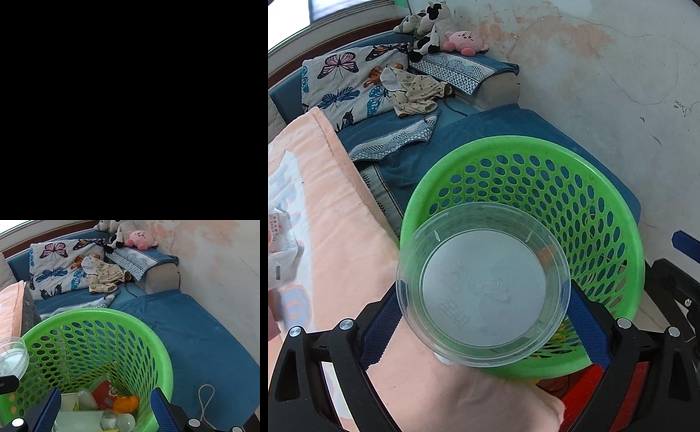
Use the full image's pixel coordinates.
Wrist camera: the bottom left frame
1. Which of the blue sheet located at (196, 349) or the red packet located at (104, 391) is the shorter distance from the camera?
the red packet
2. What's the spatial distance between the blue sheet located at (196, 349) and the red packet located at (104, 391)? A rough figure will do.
about 0.41 m
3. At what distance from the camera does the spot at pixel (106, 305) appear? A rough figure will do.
about 0.83 m
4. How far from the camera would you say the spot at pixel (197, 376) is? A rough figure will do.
about 0.50 m
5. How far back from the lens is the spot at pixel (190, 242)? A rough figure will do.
about 0.72 m
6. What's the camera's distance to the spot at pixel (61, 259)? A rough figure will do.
about 1.05 m
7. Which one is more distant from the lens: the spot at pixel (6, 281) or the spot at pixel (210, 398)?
the spot at pixel (6, 281)
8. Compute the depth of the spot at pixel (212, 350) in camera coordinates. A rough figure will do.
about 0.58 m
